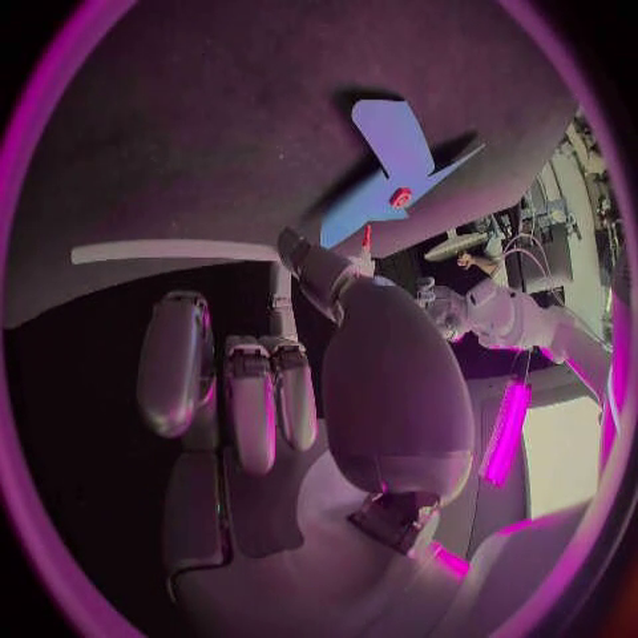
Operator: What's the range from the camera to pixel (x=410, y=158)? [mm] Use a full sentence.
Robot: The estimated depth of pixel (x=410, y=158) from the camera is 147mm.
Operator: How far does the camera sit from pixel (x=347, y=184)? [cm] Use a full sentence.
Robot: The distance between the lens and pixel (x=347, y=184) is 21.1cm.
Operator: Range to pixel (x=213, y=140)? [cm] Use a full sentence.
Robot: Looking through the camera, pixel (x=213, y=140) is about 9.6cm away.
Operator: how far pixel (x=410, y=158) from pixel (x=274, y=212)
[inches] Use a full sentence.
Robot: The 3D distance between pixel (x=410, y=158) and pixel (x=274, y=212) comes to 6.9in.
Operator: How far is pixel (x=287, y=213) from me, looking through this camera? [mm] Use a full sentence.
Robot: From where the picture was taken, pixel (x=287, y=213) is about 241mm away.
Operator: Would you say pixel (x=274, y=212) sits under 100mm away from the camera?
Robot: no
